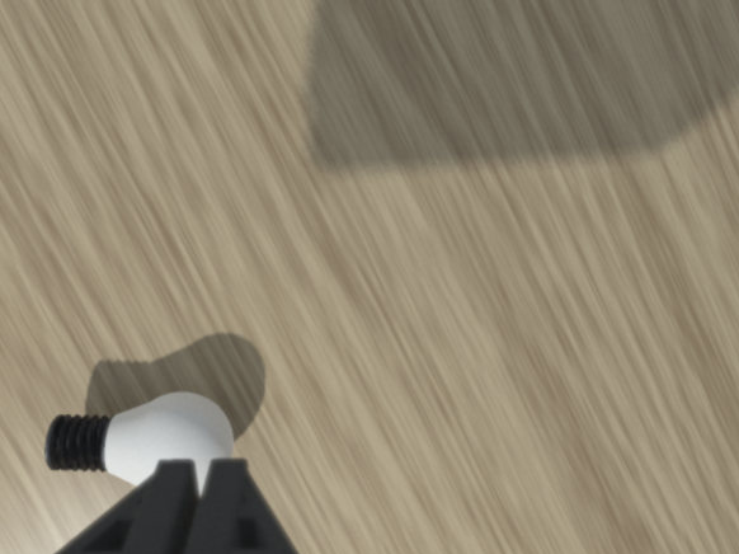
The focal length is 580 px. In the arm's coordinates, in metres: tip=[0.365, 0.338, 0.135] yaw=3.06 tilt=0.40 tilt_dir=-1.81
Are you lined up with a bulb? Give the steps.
Bulb: at (141, 439)
Going straight down, the gripper lands at: (247, 384)
Gap right in the image ≈ -0.027 m
Gap up in the image ≈ -0.009 m
Image right, in the arm's axes = (cos(yaw), sin(yaw)) = (cos(3.06), sin(3.06)) = (-0.997, 0.082)
Image up, in the arm's axes = (-sin(yaw), cos(yaw)) = (-0.082, -0.997)
Move = gap right × image right + gap up × image up = -0.027 × (-0.997, 0.082) + (-0.009) × (-0.082, -0.997) = (0.028, 0.007) m
New position = tip + move = (0.365, 0.338) + (0.028, 0.007) = (0.393, 0.345) m
Length of the move = √(0.028² + 0.007²) = 0.029 m
Lined up (within 0.02 m)? 0.029 ≥ 0.02, so no
